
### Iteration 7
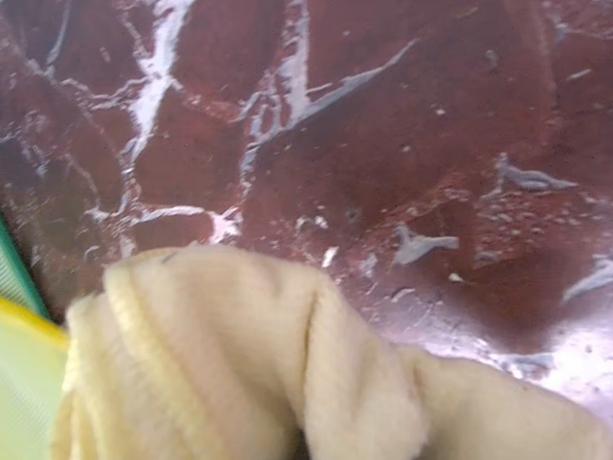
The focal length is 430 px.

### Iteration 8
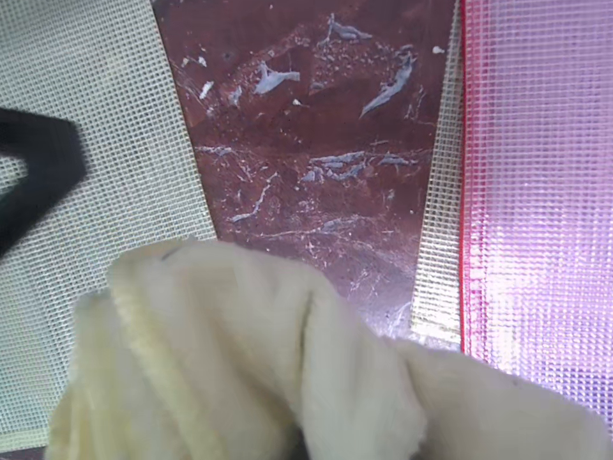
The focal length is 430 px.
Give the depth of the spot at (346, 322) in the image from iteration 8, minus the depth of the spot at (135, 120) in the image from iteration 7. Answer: -133 millimeters
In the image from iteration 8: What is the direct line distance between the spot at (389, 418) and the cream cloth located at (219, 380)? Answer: 33 millimeters
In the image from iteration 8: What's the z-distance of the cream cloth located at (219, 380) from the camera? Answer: 88 millimeters
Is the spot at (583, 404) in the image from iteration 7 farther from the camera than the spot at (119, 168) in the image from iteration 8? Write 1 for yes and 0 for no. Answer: 0
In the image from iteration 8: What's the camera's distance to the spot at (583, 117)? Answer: 186 millimeters
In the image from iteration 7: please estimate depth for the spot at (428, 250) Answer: 156 millimeters
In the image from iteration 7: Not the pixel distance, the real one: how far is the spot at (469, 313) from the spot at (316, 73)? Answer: 101 millimeters
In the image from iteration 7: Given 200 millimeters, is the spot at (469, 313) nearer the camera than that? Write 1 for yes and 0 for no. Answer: 1
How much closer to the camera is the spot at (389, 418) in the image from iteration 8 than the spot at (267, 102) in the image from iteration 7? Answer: 98 millimeters
